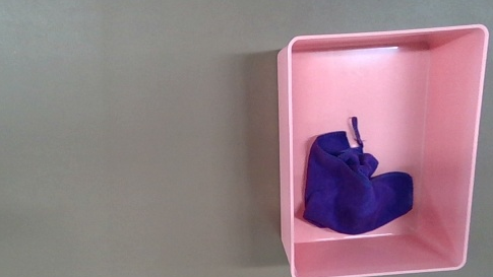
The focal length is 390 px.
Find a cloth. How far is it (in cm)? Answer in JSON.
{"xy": [356, 195], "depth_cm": 56.1}
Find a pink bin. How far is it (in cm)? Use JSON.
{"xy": [286, 162], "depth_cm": 54.6}
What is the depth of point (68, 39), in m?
0.548
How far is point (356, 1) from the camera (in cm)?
54.4
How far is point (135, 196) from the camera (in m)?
0.602
